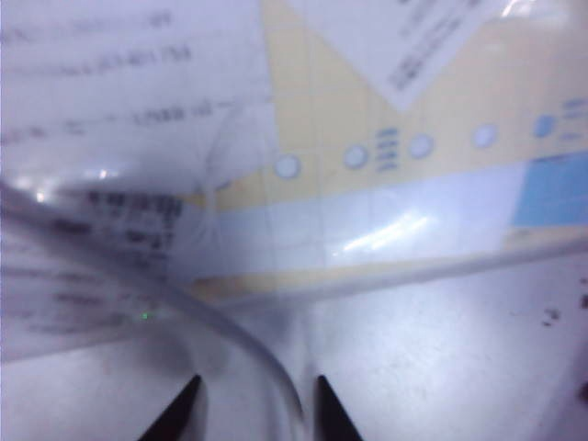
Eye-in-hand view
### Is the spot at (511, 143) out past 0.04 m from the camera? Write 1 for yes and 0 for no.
1

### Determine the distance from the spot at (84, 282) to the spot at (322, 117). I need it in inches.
2.2 in

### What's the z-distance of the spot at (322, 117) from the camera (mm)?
78 mm

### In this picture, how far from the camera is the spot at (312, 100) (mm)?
77 mm

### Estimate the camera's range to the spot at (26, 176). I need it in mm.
70 mm

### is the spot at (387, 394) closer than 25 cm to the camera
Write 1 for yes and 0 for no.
1

